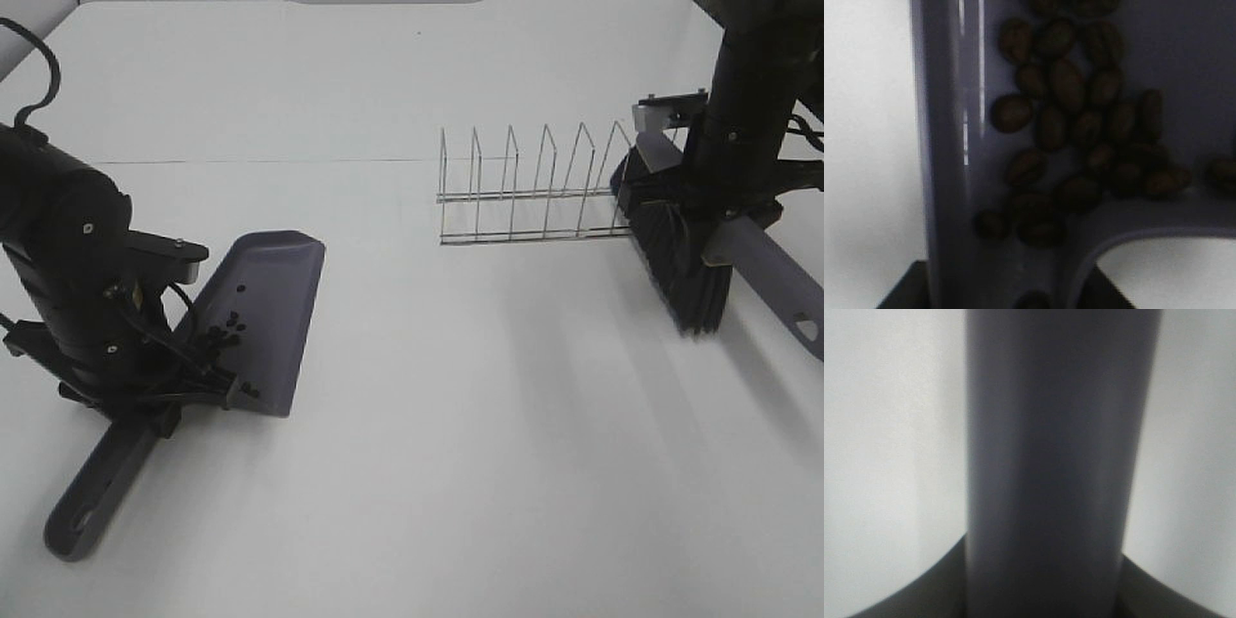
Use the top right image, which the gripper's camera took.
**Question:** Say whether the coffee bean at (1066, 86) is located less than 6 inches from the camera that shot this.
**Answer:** yes

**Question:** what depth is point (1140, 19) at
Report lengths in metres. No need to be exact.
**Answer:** 0.13 metres

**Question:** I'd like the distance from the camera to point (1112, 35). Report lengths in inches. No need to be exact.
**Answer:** 5 inches

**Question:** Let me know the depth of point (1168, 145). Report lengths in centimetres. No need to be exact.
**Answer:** 13 centimetres

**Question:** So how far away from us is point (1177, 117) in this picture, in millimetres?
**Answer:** 130 millimetres

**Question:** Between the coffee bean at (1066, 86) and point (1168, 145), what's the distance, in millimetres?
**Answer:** 31 millimetres

